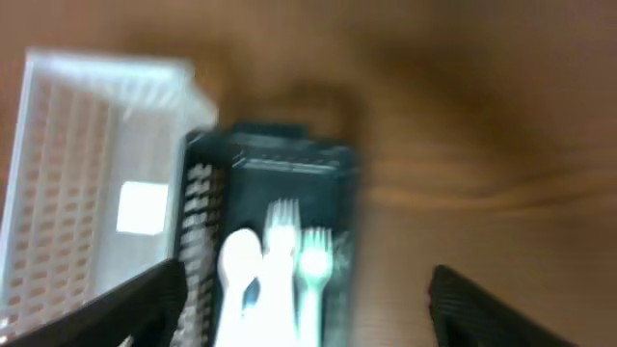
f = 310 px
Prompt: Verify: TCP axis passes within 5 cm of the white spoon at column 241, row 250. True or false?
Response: false

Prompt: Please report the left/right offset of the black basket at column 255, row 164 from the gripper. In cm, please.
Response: 4.7 cm to the left

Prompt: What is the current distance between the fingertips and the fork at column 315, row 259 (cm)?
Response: 18.5 cm

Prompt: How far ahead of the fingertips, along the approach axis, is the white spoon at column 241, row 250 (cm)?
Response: 15.5 cm

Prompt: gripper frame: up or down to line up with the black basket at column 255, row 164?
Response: down

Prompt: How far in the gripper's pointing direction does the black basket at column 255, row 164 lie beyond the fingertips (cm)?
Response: 19.5 cm

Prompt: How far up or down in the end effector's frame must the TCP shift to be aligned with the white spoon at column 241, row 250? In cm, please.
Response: 11.0 cm down

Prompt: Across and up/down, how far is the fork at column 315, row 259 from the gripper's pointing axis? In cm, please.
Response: 0.8 cm to the right, 11.3 cm down

